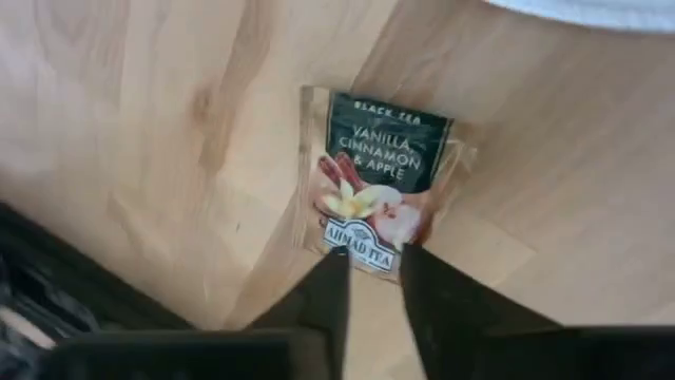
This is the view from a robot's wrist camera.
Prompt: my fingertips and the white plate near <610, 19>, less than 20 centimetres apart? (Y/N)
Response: Y

